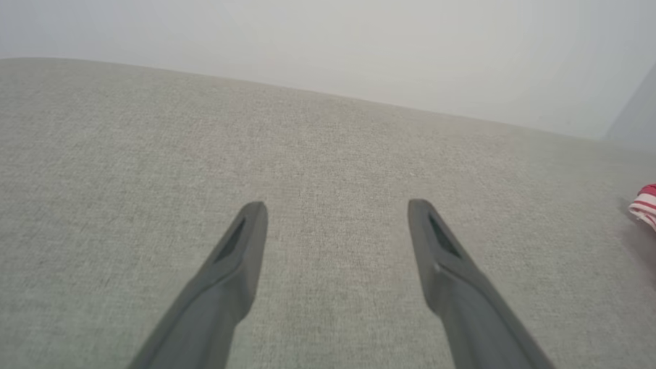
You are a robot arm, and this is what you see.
Q1. Depth to pixel <654, 233>, please. (Unit: cm) Answer in JSON.
A1. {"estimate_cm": 29.8}

Q2. Say the depth of pixel <485, 37>. (Unit: cm) Answer in JSON.
A2. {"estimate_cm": 57.2}

Q3. the depth at pixel <92, 142>? (Unit: cm) Answer in JSON.
A3. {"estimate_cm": 27.5}

Q4. what depth is pixel <340, 349> at
(Unit: cm) Answer in JSON.
A4. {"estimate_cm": 18.2}

Q5. Any idea how far pixel <99, 189> is from pixel <129, 310>? (Unit: cm) Answer in JSON.
A5. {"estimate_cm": 9.7}

Q6. Please estimate how far pixel <340, 349> lies from pixel <485, 37>. (Unit: cm) Answer in JSON.
A6. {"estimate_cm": 57.7}

Q7. Which one's further back, pixel <129, 310> or pixel <184, 134>? Answer in JSON.
A7. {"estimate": "pixel <184, 134>"}

Q8. Find the depth of pixel <99, 189>. (Unit: cm) Answer in JSON.
A8. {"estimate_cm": 23.7}

